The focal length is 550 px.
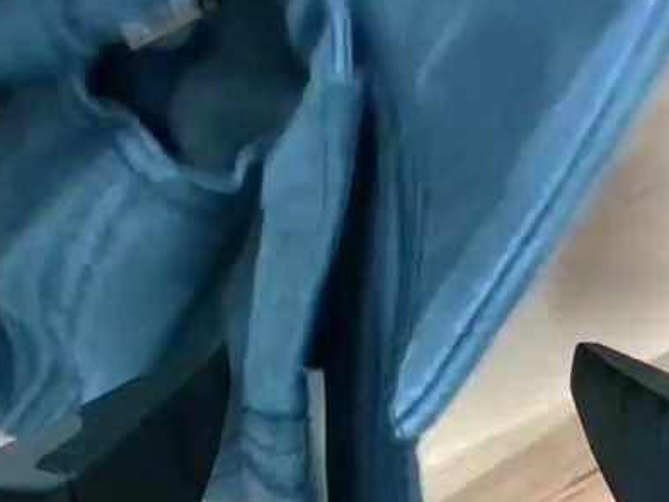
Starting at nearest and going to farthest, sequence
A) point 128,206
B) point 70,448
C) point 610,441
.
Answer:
point 70,448
point 610,441
point 128,206

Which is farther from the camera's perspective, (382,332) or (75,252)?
(75,252)

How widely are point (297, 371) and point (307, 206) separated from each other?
0.03m

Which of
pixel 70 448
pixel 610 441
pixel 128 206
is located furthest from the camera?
pixel 128 206

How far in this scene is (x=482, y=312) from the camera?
0.241ft

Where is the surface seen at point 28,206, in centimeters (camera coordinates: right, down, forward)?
(-6.5, -0.9, 12.0)

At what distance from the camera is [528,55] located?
76 millimetres

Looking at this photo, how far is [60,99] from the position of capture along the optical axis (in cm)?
11.3

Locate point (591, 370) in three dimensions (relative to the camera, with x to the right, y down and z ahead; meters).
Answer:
(0.046, 0.021, 0.094)

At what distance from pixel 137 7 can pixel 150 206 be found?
1.46 inches

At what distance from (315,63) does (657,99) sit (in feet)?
0.23

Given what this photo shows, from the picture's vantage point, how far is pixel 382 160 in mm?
96

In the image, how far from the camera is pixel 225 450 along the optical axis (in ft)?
0.38

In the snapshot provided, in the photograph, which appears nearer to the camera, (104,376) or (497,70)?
(497,70)

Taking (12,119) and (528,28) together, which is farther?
(12,119)

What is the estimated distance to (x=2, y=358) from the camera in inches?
5.35

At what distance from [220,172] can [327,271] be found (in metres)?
0.04

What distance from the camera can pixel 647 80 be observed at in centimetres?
6.5

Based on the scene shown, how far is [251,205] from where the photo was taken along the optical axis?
11.1 cm

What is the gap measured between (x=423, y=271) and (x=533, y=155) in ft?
0.08

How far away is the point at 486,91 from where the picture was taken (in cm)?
8.2

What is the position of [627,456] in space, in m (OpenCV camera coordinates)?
(0.047, 0.033, 0.084)

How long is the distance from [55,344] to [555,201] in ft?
0.36
